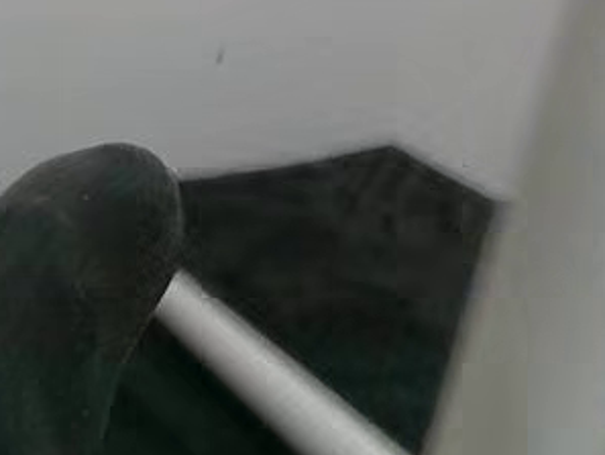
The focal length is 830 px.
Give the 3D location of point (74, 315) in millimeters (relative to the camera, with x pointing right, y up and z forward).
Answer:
(-20, -7, 74)

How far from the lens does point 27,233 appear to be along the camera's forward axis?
0.074 m

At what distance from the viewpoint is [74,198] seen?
0.080 metres

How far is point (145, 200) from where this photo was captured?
0.298 ft

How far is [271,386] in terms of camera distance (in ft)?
1.571

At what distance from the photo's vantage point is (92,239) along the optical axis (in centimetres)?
7.9

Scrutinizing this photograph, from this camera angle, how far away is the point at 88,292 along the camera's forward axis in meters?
0.077

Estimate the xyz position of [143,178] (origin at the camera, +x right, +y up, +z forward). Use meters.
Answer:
(-0.018, 0.006, 0.092)

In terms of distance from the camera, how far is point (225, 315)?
1.732ft

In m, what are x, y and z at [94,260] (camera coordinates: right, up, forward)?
(-0.019, -0.003, 0.079)

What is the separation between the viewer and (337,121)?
0.742 m

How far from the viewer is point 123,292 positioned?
84 mm
